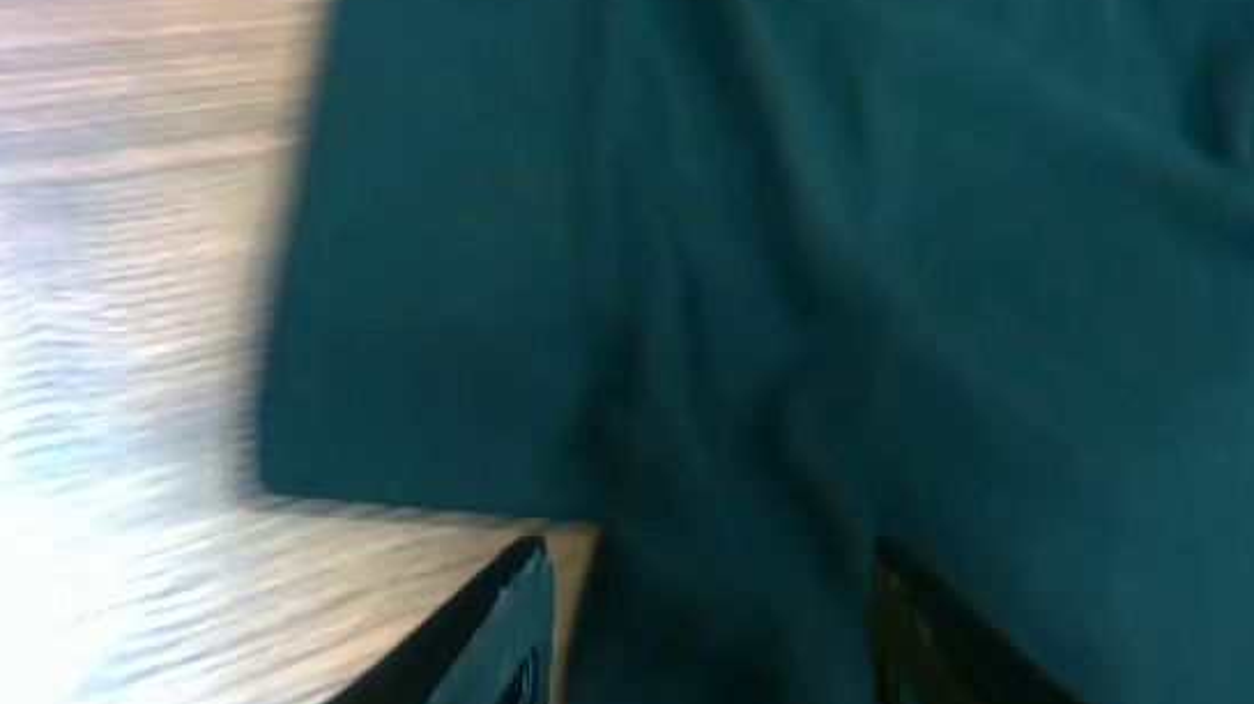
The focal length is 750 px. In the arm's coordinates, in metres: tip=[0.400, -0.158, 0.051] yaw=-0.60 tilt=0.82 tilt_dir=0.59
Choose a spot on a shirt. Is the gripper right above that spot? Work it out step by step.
Shirt: at (946, 238)
Going straight down, the gripper lands at: (612, 559)
Offset right in the image ~ 0.079 m
Offset up in the image ~ 0.076 m
Image right, in the arm's axes = (cos(yaw), sin(yaw)) = (cos(-0.60), sin(-0.60)) = (0.825, -0.565)
Image up, in the arm's axes = (-sin(yaw), cos(yaw)) = (0.565, 0.825)
Move = offset right * image right + offset up * image up = 0.079 * (0.825, -0.565) + 0.076 * (0.565, 0.825) = (0.108, 0.018) m
Target = tip + move = (0.400, -0.158) + (0.108, 0.018) = (0.508, -0.140) m
Distance to move = sqrt(0.108**2 + 0.018**2) = 0.109 m
Lined up (within 0.02 m)? 0.109 >= 0.02, so no
